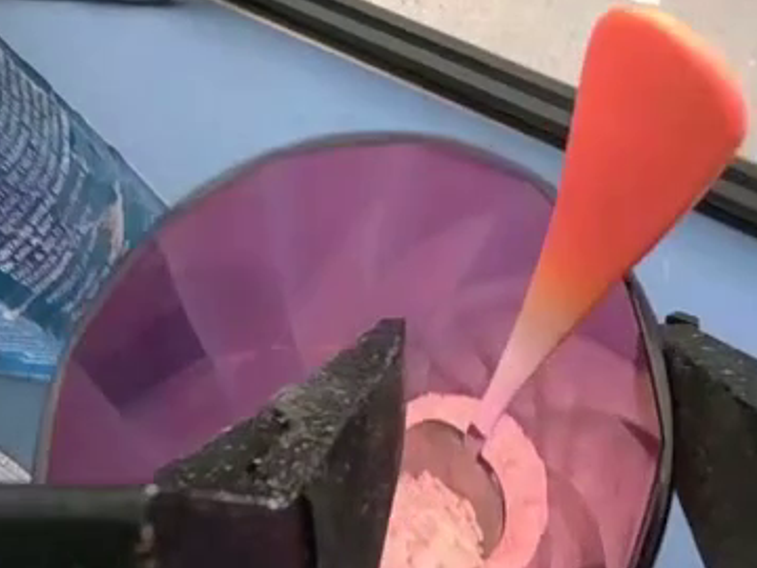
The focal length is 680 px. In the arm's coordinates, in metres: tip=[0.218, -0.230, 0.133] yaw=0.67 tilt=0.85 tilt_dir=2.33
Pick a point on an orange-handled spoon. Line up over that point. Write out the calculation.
Orange-handled spoon: pixel (594, 224)
Spot straight below the gripper: (524, 342)
Error right in the picture ≈ 0.010 m
Error up in the picture ≈ 0.008 m
Picture right, in the arm's axes = (cos(yaw), sin(yaw)) = (cos(0.67), sin(0.67)) = (0.784, 0.621)
Picture up, in the arm's axes = (-sin(yaw), cos(yaw)) = (-0.621, 0.784)
Move = error right * picture right + error up * picture up = 0.010 * (0.784, 0.621) + 0.008 * (-0.621, 0.784) = (0.003, 0.012) m
New position = tip + move = (0.218, -0.230) + (0.003, 0.012) = (0.221, -0.218) m
Distance to move = sqrt(0.003^2 + 0.012^2) = 0.012 m
Lined up before moving (within 0.02 m)? 0.012 < 0.02, so yes
